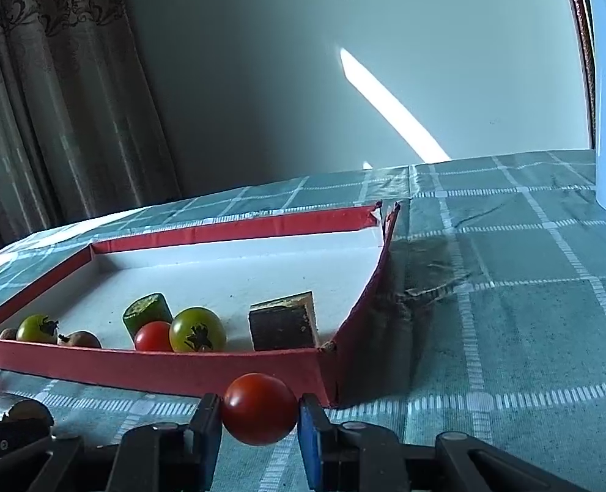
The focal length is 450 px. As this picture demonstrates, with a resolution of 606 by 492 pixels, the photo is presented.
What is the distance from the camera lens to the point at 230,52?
120.2 cm

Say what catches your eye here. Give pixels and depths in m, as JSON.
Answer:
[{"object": "small round red tomato", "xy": [260, 408], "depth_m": 0.122}]

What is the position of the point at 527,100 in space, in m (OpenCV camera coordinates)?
(0.504, -0.334, 0.903)

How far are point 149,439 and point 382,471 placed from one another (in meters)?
0.04

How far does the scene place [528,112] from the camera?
914mm

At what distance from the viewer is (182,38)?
4.071ft

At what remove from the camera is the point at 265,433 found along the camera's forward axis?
12.1 cm

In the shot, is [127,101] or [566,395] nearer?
[566,395]

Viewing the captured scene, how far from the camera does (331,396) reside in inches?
8.07

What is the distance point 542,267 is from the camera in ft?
0.94

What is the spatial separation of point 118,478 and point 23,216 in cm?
109.4

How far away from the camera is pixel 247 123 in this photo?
4.186 ft

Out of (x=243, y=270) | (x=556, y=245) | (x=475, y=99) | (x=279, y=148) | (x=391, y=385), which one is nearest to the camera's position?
(x=391, y=385)

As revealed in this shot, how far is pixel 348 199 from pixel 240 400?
420 millimetres

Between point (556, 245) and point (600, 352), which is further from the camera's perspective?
point (556, 245)

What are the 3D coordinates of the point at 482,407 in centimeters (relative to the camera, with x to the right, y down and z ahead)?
(8.1, 6.9, 18.4)

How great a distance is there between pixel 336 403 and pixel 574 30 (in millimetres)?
976

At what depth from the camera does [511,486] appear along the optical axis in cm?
6.8
